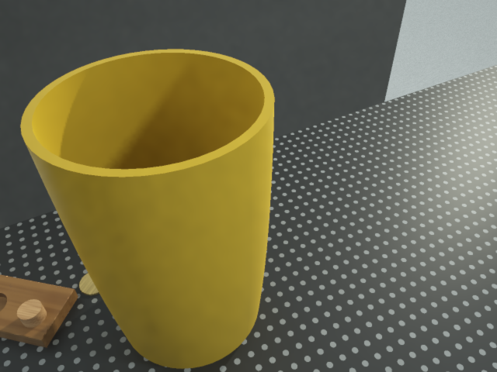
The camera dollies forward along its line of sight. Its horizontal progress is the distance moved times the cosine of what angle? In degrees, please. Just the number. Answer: 41
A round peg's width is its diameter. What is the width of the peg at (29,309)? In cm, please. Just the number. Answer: 1.6
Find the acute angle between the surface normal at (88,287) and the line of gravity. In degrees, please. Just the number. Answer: 0
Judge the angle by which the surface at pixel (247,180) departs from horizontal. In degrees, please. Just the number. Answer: 90
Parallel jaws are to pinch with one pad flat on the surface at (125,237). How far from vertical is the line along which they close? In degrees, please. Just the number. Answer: 89
